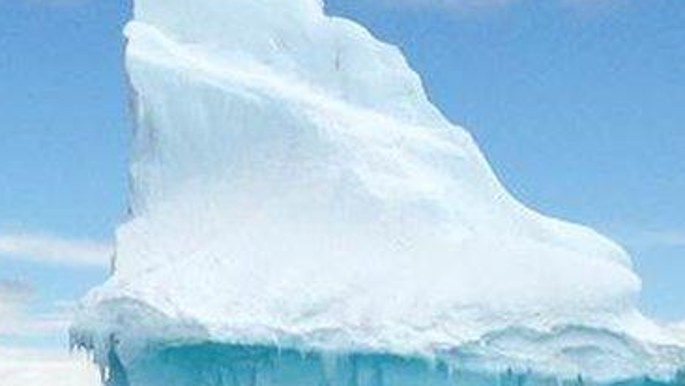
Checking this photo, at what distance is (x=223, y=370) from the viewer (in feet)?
163

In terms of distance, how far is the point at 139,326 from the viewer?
159ft

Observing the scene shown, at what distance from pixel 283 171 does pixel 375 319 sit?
595cm

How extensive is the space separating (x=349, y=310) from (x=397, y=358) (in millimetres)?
1789

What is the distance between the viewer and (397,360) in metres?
49.4

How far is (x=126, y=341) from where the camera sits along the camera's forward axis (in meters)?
48.9

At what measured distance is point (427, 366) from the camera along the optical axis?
4941 cm

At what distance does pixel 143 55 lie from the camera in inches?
2125

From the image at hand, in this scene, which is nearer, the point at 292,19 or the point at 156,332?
the point at 156,332

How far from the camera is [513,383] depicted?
49897 mm

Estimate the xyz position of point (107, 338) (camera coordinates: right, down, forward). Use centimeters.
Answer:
(-607, 375, 4922)

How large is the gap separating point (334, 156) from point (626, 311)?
29.5 ft

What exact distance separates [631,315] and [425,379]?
20.9ft

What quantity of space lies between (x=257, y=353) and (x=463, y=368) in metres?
5.34

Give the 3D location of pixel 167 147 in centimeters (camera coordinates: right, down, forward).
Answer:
(-495, -130, 5393)

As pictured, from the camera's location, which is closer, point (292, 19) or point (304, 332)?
point (304, 332)

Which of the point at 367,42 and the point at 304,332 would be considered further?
the point at 367,42

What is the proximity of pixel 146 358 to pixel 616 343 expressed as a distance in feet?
40.4

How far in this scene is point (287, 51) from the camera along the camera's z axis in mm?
57170

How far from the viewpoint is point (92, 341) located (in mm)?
49453

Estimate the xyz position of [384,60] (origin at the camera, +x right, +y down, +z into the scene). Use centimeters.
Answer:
(127, -400, 5809)
